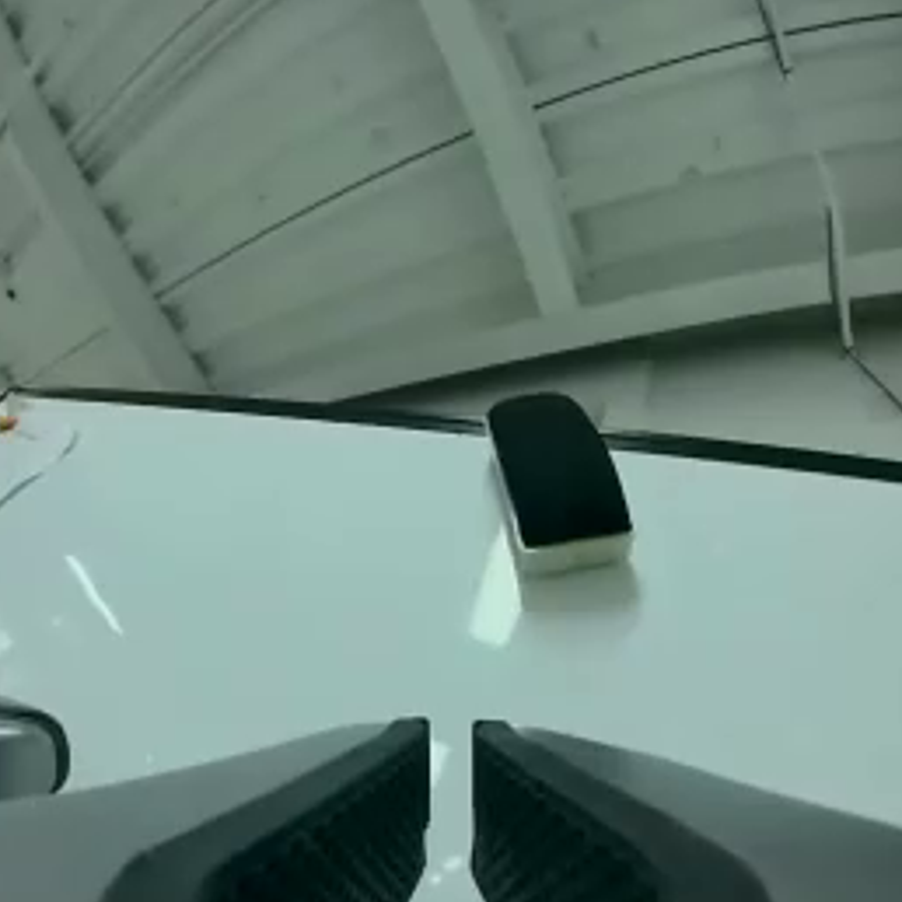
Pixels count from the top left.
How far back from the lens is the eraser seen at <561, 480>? Roughly 24.1 cm.
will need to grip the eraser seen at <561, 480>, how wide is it I'd put it at 5.7 cm.
